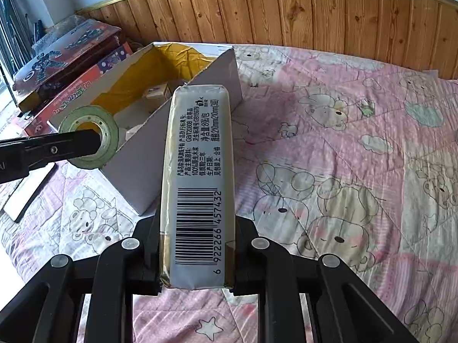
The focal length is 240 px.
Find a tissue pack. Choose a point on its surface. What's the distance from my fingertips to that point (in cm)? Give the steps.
Where the fingertips would meet: pixel (196, 202), depth: about 12.9 cm
Tissue pack: pixel (200, 162), depth: about 8.7 cm
Forward = object depth - fingertip depth = 8.7 - 12.9 = -4.2 cm
Right of the fingertips: about 0.1 cm
Down from the fingertips: about -2.8 cm
Total distance = sqrt(forward^2 + right^2 + down^2) = sqrt((-4.2)^2 + 0.1^2 + (-2.8)^2) = 5.0 cm
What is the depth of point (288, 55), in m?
0.569
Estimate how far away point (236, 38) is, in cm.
70.1
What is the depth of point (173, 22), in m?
0.781
